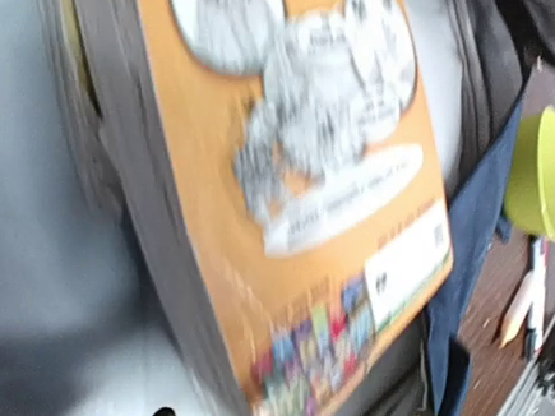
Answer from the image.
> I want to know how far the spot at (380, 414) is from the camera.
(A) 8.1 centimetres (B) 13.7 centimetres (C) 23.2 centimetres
(C) 23.2 centimetres
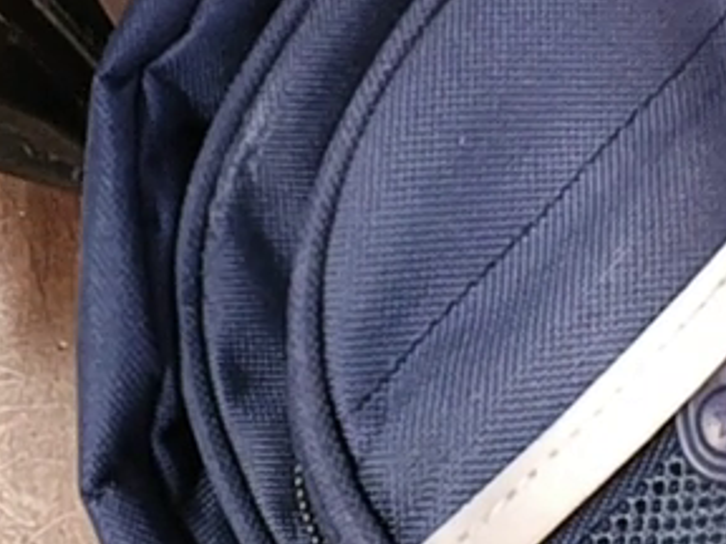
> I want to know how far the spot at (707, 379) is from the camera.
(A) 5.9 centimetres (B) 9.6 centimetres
(B) 9.6 centimetres
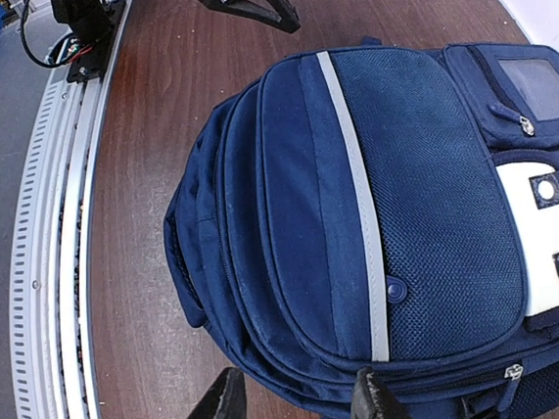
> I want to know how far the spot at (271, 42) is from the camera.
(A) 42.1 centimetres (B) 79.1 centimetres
(A) 42.1 centimetres
